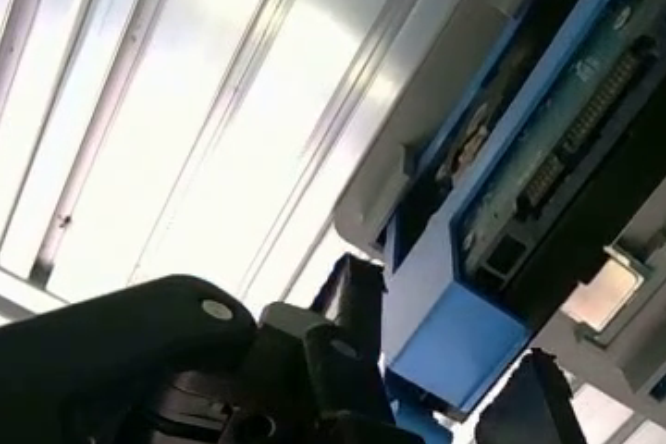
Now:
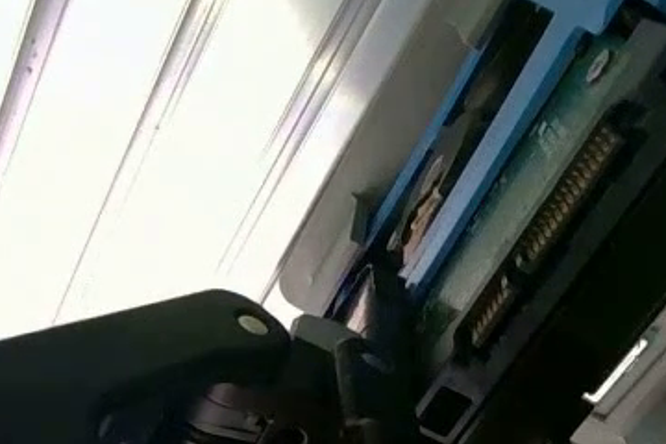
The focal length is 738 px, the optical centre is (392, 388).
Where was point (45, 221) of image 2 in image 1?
[137, 171]
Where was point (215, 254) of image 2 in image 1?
[278, 202]
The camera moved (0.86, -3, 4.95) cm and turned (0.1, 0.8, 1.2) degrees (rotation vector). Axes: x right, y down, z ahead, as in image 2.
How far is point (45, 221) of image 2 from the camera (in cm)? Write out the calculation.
Match in image 1: (137, 171)
Lens distortion: small
Corrected for the turn = (137, 171) rotated by (-0.1, -0.8, -1.2) degrees = (121, 177)
Shift in x = 121 - 45 = 76 px
Pixels from centre = 121 - 392 = -271 px
Depth = (focal length * move right - pixels from centre * move ahead) / shift = (738 * 0.86 - (-271) * 4.95) / 76 = (634.68 - (-1341.45)) / 76 = 1976.13 / 76 = 26.0 cm
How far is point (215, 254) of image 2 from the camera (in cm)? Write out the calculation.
Match in image 1: (278, 202)
Lens distortion: small
Corrected for the turn = (278, 202) rotated by (-0.1, -0.8, -1.2) degrees = (264, 205)
Shift in x = 264 - 215 = 49 px
Pixels from centre = 264 - 392 = -128 px
Depth = (focal length * move right - pixels from centre * move ahead) / shift = (738 * 0.86 - (-128) * 4.95) / 49 = (634.68 - (-633.6)) / 49 = 1268.28 / 49 = 25.9 cm
